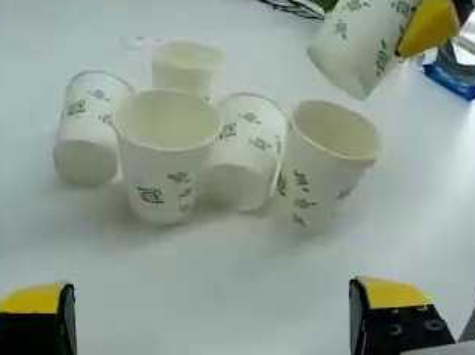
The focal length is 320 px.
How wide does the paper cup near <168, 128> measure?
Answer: About 5.7 centimeters.
